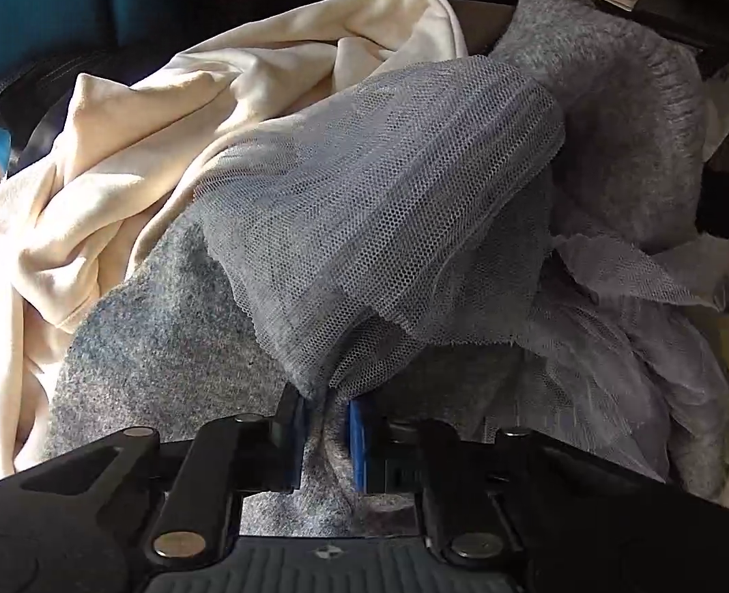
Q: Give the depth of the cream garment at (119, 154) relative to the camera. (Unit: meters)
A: The camera is 0.213 m from the cream garment at (119, 154).
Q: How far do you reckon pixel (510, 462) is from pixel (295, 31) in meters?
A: It comes to 0.298 m.
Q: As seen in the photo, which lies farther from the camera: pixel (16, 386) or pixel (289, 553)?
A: Pixel (16, 386) lies farther out.
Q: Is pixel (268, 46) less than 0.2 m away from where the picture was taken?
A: No.
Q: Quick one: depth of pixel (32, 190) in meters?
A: Roughly 0.208 m.
